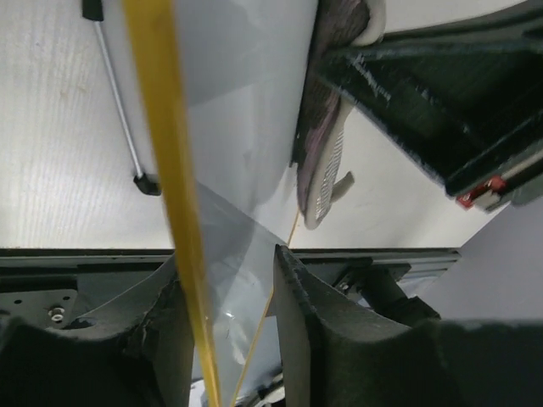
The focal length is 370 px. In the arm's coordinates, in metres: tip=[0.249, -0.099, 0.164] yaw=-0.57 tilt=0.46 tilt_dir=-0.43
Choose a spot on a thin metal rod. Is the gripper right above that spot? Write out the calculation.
Thin metal rod: pixel (97, 23)
Going straight down, the gripper lands at: (143, 90)
Gap right in the picture ≈ -0.017 m
Gap up in the picture ≈ 0.045 m
Picture right, in the arm's axes = (cos(yaw), sin(yaw)) = (cos(-0.57), sin(-0.57)) = (0.842, -0.540)
Picture up, in the arm's axes = (-sin(yaw), cos(yaw)) = (0.540, 0.842)
Move = gap right × picture right + gap up × picture up = -0.017 × (0.842, -0.540) + 0.045 × (0.540, 0.842) = (0.010, 0.047) m
New position = tip + move = (0.249, -0.099) + (0.010, 0.047) = (0.259, -0.052) m
Distance to move = √(0.010² + 0.047²) = 0.048 m
Lined up (within 0.02 m)? 0.048 ≥ 0.02, so no
